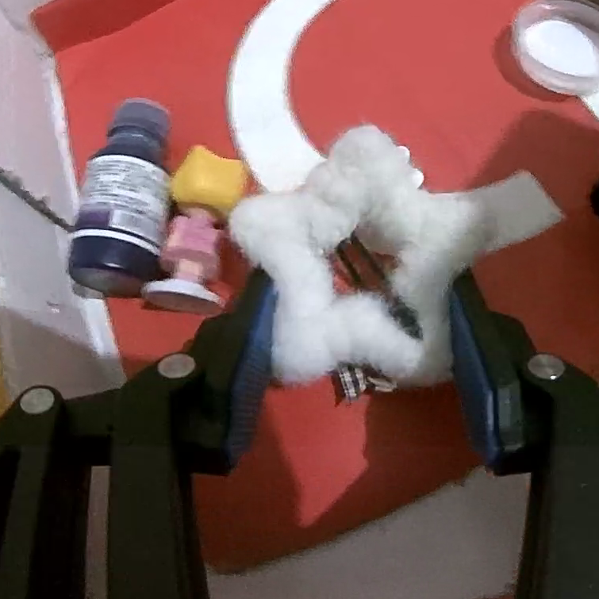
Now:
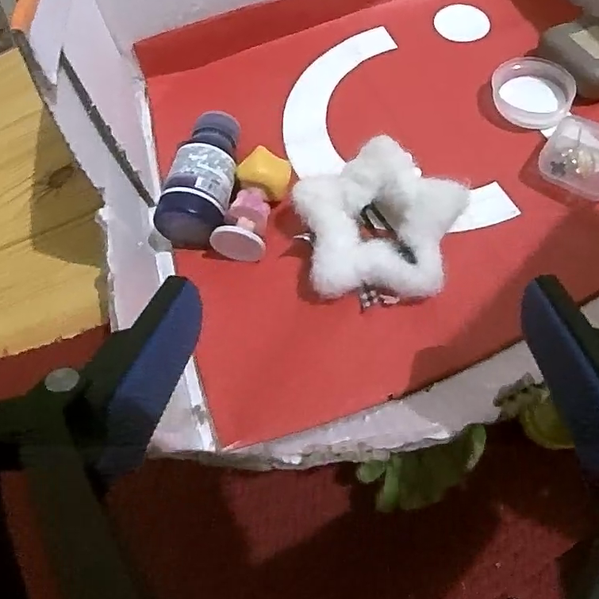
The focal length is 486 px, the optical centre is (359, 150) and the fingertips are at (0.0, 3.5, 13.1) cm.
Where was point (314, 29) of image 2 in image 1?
out of view
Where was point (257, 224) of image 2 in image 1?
[204, 267]
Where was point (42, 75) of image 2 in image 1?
out of view
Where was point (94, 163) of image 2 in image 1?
out of view
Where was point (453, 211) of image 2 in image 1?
[471, 244]
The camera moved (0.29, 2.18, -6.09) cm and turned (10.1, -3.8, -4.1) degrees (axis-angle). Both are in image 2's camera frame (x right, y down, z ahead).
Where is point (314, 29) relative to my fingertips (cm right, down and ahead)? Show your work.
In image 1: out of view, so can't triangulate
Estimated depth ≈ 27.0 cm
Right of the camera ≈ -2.6 cm
Down from the camera ≈ -6.9 cm
Offset = (right, down, depth) - fingertips = (-2.6, -6.9, 27.0) - (0.0, 3.5, 13.1) = (-2.6, -10.4, 13.9) cm
If I closed now, would that point be between the fingertips? no
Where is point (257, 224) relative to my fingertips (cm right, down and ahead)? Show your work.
In image 1: (204, 267)
Lens distortion: small
With the camera's turn undone = (204, 267) rotated by (-10.1, 3.8, 4.1) degrees = (220, 348)
Parallax in y = 348 - 224 = 124 px
Pixels from centre = 348 - 150 = 198 px
Depth = (focal length × move down - pixels from centre × move ahead) / parallax = (486 × 2.18 - 198 × (-6.09)) / 124 = (1059.48 - (-1205.82)) / 124 = 2265.3 / 124 = 18.3 cm
Right of the camera = (x - centre x) × depth / focal length = (257 - 359) × 18.3 / 486 = -3.8 cm
Down from the camera = (y - centre y) × depth / focal length = (224 - 150) × 18.3 / 486 = 2.8 cm
Offset = (right, down, depth) - fingertips = (-3.8, 2.8, 18.3) - (0.0, 3.5, 13.1) = (-3.8, -0.7, 5.2) cm
If I closed now, would that point be between the fingertips? no
